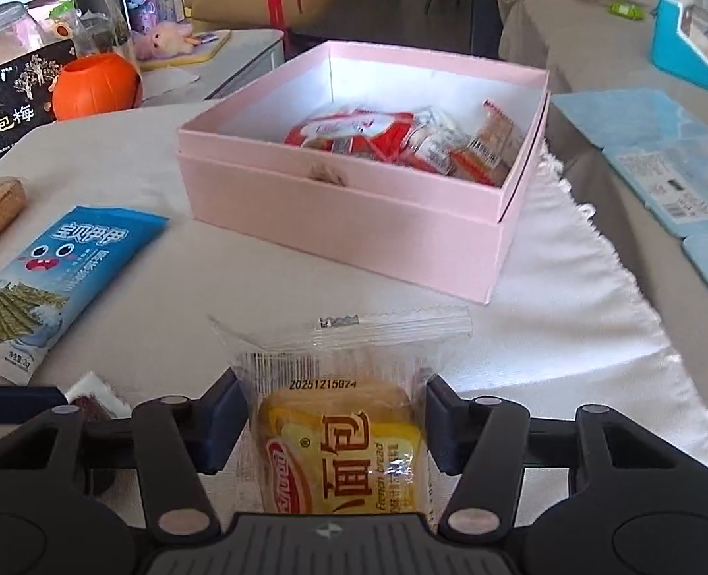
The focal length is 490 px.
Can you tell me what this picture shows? A black gripper is at a packet of French bread on a table with a white cloth, with an open pink box of wrapped snacks behind it and a blue snack packet to the left.
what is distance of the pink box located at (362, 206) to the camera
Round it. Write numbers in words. Ten inches.
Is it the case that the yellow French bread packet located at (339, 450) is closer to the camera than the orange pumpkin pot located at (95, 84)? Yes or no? Yes.
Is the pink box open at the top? Yes, the pink box has no lid on it.
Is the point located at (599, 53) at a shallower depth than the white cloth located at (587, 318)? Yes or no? No.
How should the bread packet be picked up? Gently, without squashing the bread.
